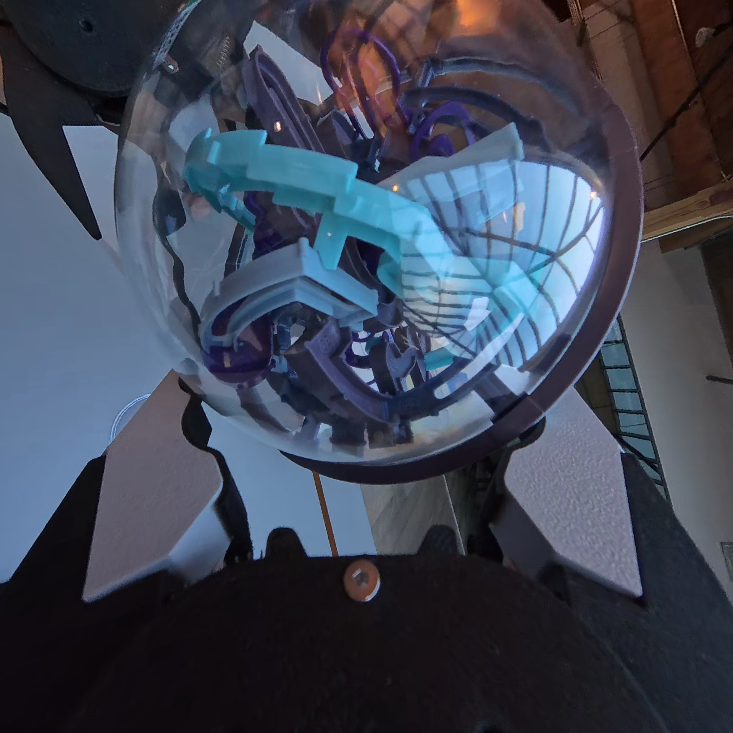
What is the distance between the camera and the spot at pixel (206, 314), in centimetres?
8.9 cm.
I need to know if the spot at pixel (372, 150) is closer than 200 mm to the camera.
Yes.
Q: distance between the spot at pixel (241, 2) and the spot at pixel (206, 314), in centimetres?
8.5 cm.
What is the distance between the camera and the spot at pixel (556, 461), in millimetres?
75 mm.
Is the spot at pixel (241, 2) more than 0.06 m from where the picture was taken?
Yes.
